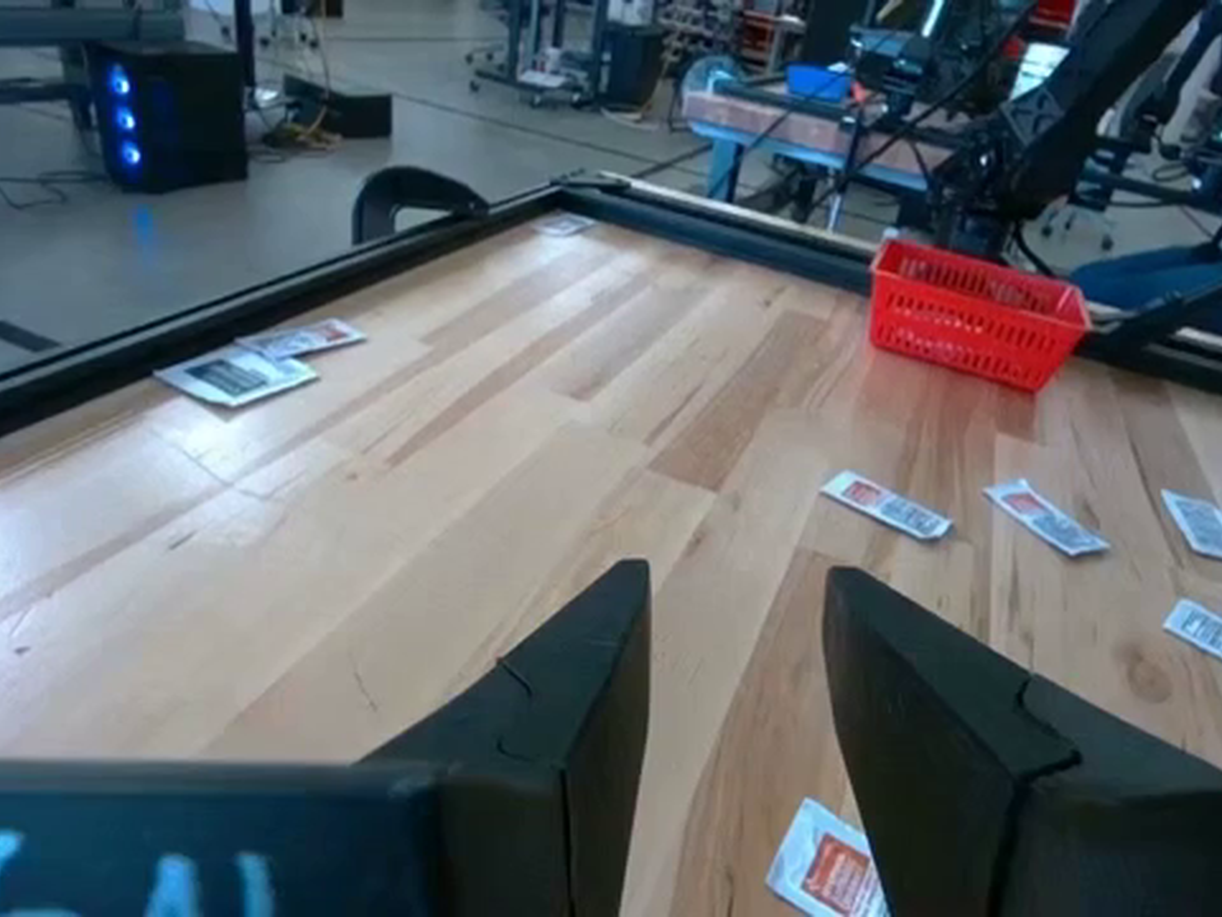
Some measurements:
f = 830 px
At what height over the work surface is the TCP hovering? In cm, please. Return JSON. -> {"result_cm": 14.8}
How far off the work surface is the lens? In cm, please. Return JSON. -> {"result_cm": 21.9}
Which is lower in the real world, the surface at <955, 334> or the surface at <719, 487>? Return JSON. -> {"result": "surface at <719, 487>"}
